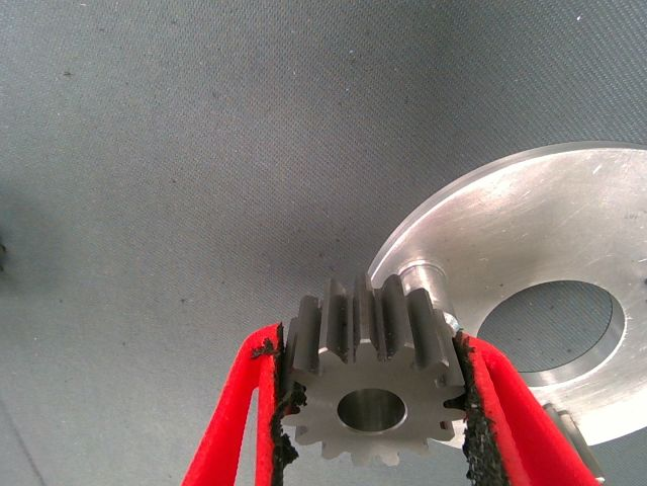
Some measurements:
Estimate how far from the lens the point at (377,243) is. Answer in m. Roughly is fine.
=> 0.14 meters
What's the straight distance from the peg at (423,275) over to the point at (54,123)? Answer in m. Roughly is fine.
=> 0.13 meters
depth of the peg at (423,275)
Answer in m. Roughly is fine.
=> 0.12 meters
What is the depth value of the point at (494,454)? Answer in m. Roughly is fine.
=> 0.07 meters
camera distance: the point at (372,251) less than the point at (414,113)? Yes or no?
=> no
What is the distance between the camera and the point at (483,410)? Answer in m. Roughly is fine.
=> 0.07 meters
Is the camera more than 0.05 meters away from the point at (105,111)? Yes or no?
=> yes
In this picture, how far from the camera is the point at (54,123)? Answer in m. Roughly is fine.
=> 0.12 meters
